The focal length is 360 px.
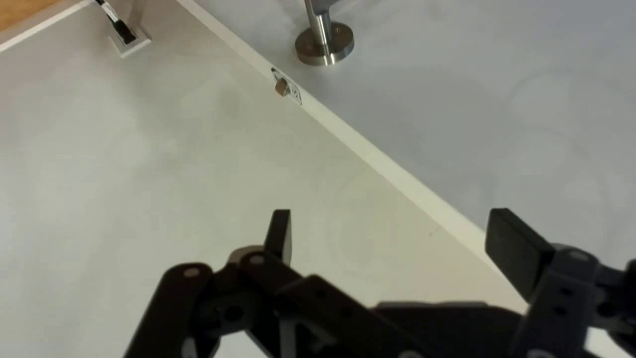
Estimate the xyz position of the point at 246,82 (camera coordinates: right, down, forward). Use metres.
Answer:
(-0.128, -0.169, 0.628)

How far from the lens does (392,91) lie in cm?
34.6

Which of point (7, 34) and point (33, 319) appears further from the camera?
point (7, 34)

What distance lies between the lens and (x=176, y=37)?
2.473 feet

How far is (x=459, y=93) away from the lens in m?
0.327

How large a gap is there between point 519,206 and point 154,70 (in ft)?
2.232

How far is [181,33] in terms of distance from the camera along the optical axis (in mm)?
760

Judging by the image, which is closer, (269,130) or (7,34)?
(269,130)

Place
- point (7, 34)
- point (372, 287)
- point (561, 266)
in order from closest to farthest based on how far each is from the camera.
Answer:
point (561, 266), point (372, 287), point (7, 34)

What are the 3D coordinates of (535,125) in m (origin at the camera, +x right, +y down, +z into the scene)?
(0.172, -0.044, 0.291)

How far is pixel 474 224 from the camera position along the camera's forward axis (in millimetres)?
257

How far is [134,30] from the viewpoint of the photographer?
0.796 meters

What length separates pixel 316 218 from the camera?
1.511ft

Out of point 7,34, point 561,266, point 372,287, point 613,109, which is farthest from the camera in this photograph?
point 7,34

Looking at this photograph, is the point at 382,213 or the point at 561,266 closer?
the point at 561,266

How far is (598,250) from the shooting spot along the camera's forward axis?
231mm

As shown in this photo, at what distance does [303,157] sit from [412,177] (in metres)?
0.248

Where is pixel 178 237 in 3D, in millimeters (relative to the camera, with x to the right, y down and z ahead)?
(-189, 75, 484)

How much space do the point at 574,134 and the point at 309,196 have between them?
0.295m

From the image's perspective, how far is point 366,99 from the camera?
1.139ft

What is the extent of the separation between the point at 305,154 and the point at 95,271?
31.9 centimetres

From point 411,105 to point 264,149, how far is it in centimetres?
26.7

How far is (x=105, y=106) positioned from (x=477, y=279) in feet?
2.207
